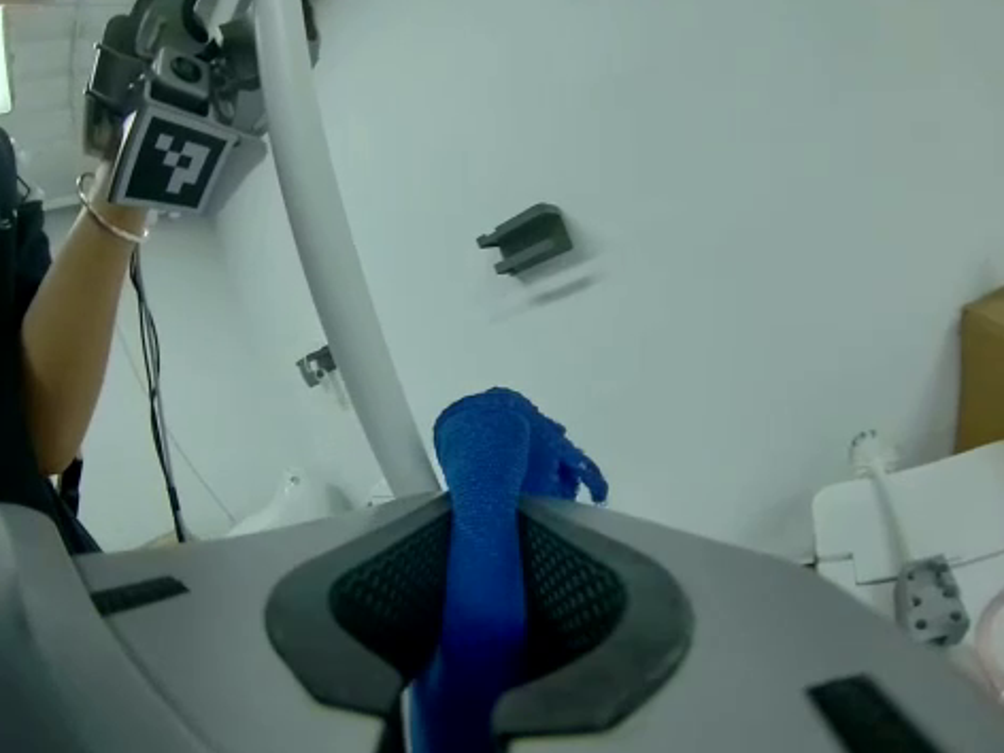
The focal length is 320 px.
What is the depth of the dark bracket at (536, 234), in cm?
69.9
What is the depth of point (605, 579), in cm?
6.0
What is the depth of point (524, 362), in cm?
82.8
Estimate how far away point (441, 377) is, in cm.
101.2
